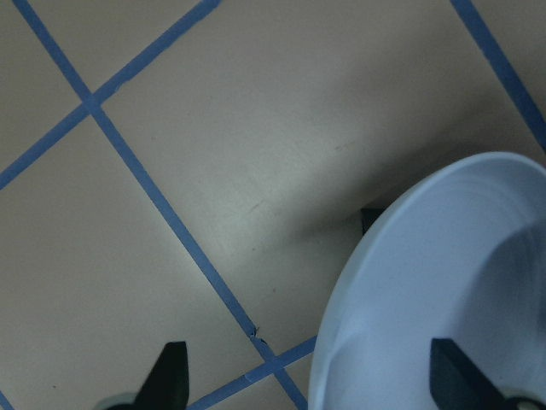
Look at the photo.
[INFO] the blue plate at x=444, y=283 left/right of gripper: Right
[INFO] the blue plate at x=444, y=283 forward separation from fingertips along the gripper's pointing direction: 6.5 centimetres
